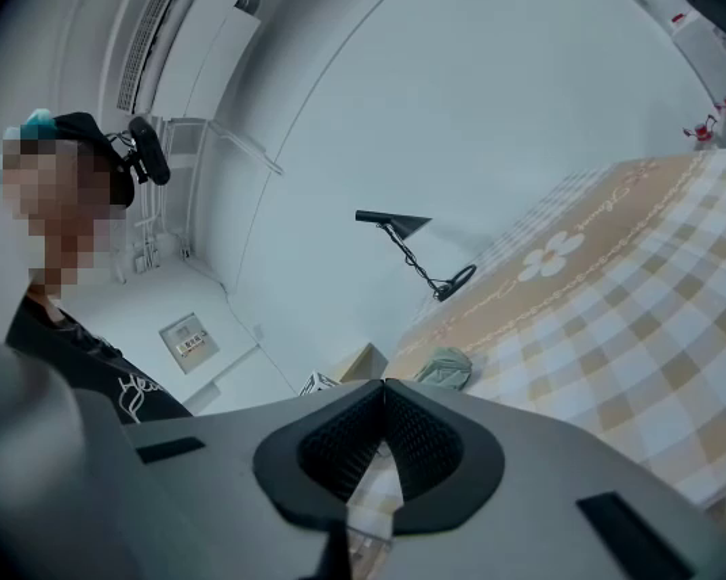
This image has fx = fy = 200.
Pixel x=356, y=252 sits 128.5 centimetres from the camera.
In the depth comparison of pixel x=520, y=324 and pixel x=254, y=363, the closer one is pixel x=520, y=324.
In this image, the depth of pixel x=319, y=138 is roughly 107.6 centimetres.
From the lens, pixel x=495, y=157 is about 71.3 centimetres away.
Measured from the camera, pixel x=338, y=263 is 138.3 centimetres away.
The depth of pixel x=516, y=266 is 47.9 centimetres.
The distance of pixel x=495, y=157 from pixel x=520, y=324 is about 84.2 centimetres.
